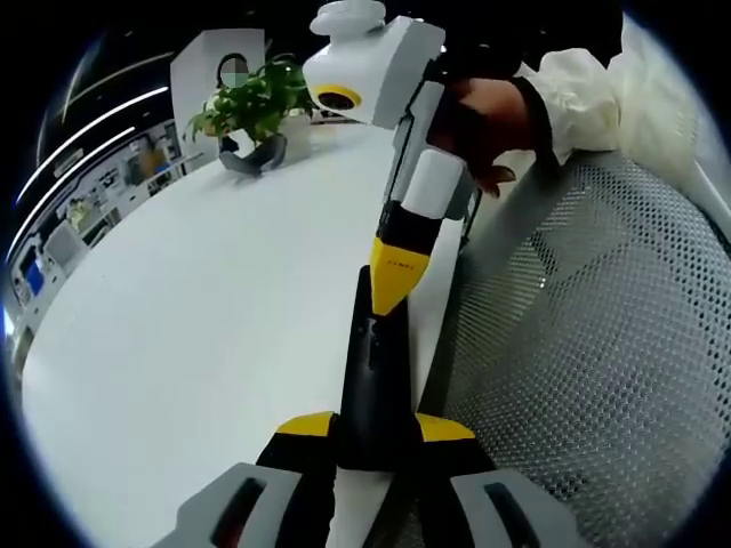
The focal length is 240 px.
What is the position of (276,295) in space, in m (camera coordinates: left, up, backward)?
(0.087, -0.002, -0.197)

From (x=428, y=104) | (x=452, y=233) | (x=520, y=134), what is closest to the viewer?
(x=428, y=104)

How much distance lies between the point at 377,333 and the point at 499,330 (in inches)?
3.19

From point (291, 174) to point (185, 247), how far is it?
0.914ft

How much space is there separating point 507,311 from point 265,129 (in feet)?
2.091

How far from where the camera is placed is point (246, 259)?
0.235 m

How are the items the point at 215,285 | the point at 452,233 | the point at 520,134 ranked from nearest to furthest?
the point at 520,134
the point at 215,285
the point at 452,233

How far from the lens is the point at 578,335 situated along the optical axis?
88mm

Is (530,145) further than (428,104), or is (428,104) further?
(530,145)

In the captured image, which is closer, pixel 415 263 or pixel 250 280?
pixel 415 263

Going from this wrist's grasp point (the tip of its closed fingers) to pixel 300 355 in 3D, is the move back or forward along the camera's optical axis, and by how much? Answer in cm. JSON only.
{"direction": "forward", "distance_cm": 3.2}

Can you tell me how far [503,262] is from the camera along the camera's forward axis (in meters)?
0.169

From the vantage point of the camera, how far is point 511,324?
0.138 m

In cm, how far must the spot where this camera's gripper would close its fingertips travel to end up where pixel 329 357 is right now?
4.4

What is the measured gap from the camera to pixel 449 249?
0.240 meters

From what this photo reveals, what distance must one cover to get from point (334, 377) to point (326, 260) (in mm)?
120

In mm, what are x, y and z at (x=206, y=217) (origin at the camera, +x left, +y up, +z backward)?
(302, 134, -332)

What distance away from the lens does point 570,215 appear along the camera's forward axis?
0.115m

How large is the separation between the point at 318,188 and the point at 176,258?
25.1cm

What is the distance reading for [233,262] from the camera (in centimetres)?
23.4

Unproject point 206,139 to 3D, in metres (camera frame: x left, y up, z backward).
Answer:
(1.915, 1.714, -1.768)

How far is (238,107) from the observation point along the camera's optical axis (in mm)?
390

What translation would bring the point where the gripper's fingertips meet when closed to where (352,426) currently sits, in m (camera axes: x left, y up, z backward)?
(0.010, -0.014, 0.021)

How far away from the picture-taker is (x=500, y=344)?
0.451 ft

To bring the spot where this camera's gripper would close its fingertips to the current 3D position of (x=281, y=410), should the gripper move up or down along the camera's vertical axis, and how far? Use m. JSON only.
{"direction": "down", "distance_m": 0.022}

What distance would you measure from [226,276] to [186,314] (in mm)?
60

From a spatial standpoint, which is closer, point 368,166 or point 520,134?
point 520,134
